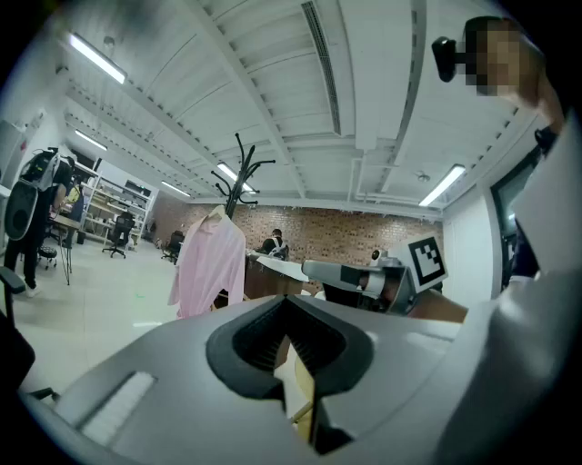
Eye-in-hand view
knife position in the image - Not found.
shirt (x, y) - (211, 260)
